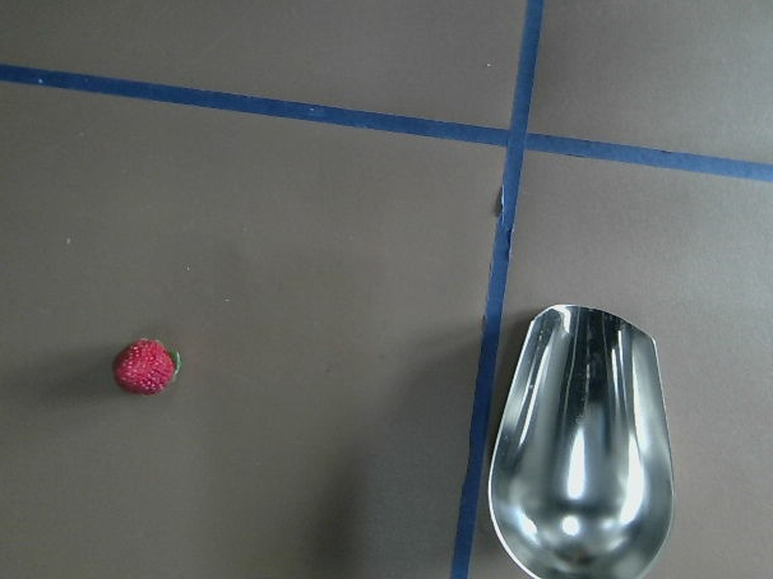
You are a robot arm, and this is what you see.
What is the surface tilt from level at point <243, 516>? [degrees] 0
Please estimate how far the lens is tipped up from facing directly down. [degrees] 3
